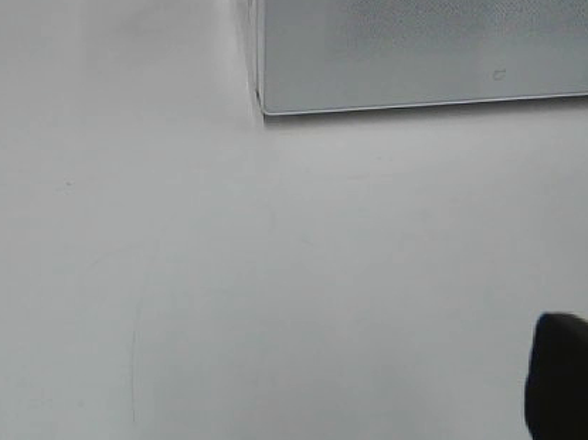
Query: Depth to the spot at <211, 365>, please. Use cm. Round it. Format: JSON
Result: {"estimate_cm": 39}
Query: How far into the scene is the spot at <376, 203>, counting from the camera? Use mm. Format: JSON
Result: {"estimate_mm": 475}
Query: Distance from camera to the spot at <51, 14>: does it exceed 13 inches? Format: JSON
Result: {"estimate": true}
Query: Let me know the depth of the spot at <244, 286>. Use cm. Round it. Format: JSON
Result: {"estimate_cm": 43}
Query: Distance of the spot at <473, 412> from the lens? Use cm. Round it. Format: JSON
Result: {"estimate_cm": 38}
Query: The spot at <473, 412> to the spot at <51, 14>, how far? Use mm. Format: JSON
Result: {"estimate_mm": 500}
